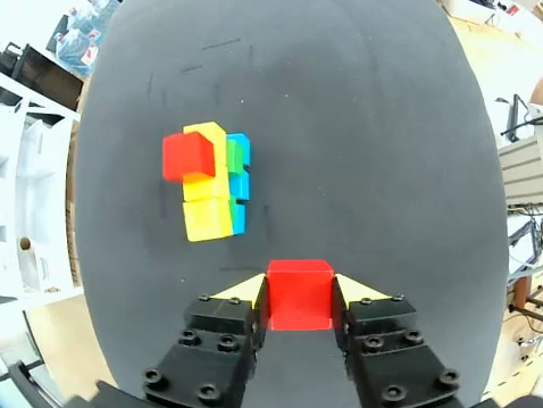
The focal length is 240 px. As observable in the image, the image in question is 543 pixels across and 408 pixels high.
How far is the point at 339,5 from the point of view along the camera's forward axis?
26.3 cm

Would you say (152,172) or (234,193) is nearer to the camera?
(234,193)

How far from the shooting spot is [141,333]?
28.3cm

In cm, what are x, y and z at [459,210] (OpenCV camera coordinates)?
(22.9, 1.3, 22.8)

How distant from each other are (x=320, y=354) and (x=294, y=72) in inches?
13.82

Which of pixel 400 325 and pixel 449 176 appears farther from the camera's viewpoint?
pixel 449 176

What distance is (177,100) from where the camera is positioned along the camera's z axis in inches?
11.41

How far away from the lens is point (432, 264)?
0.23 metres

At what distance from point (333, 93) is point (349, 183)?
0.364ft

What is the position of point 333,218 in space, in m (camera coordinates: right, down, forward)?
(0.066, 0.016, 0.252)

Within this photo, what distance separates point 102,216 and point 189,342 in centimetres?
32.7

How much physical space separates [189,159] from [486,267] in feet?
1.21

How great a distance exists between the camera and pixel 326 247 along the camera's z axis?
25.2 centimetres

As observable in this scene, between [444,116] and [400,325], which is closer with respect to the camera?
[400,325]

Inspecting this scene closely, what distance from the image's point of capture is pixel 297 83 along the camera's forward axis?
0.27 m

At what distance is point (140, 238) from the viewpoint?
0.944 feet

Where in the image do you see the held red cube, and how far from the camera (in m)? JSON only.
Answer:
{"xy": [300, 293], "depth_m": 0.113}

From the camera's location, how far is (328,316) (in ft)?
0.37
